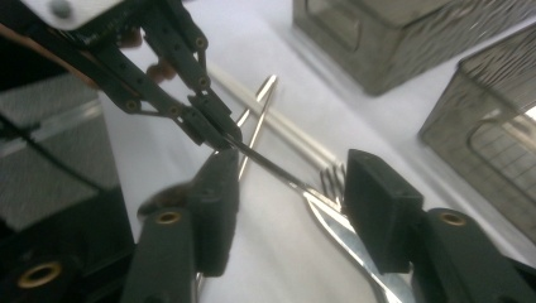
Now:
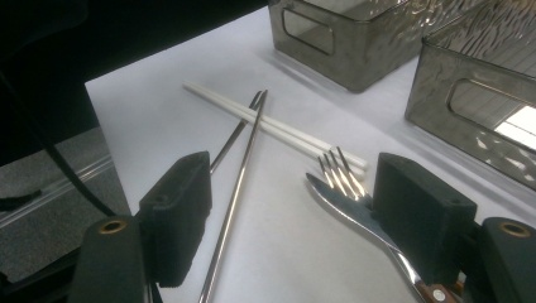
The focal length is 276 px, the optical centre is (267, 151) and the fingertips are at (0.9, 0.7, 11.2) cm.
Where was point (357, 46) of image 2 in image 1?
[383, 50]
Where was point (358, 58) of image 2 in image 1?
[381, 63]
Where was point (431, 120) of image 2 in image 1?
[445, 143]
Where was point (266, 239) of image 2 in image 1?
[255, 248]
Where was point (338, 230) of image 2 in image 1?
[326, 250]
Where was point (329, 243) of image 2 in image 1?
[316, 262]
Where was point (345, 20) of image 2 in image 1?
[376, 22]
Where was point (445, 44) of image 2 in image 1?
[480, 70]
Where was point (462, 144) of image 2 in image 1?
[470, 177]
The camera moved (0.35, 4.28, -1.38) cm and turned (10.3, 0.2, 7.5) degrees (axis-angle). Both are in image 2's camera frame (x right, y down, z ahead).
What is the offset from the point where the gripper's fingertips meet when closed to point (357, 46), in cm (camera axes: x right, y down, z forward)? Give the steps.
Same point in image 1: (383, 50)
Lens distortion: small
Corrected for the turn = (383, 50) rotated by (-10.3, -0.2, -7.5) degrees = (366, 90)
Disparity in y = 90 - 46 = 44 px
Pixels from centre = 90 - 151 = -61 px
Depth = (focal length · move down - pixels from centre · move ahead) / disparity = (276 · 4.28 - (-61) · (-1.38)) / 44 = (1181.28 - 84.18) / 44 = 1097.1 / 44 = 24.9 cm
Right of the camera ≈ 8.2 cm
Down from the camera ≈ -9.7 cm
Offset = (right, down, depth) - fingertips = (8.2, -9.7, 24.9) - (0.9, 0.7, 11.2) = (7.3, -10.4, 13.7) cm
Between the fingers? no
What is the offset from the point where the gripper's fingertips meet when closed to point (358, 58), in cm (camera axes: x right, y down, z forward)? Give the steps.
Same point in image 1: (381, 63)
Lens distortion: small
Corrected for the turn = (381, 63) rotated by (-10.3, -0.2, -7.5) degrees = (366, 102)
Disparity in y = 102 - 58 = 44 px
Pixels from centre = 102 - 151 = -49 px
Depth = (focal length · move down - pixels from centre · move ahead) / disparity = (276 · 4.28 - (-49) · (-1.38)) / 44 = (1181.28 - 67.62) / 44 = 1113.66 / 44 = 25.3 cm
Right of the camera = (x - centre x) · depth / focal length = (358 - 267) · 25.3 / 276 = 8.3 cm
Down from the camera = (y - centre y) · depth / focal length = (58 - 151) · 25.3 / 276 = -8.5 cm
Offset = (right, down, depth) - fingertips = (8.3, -8.5, 25.3) - (0.9, 0.7, 11.2) = (7.4, -9.2, 14.1) cm
Between the fingers? no
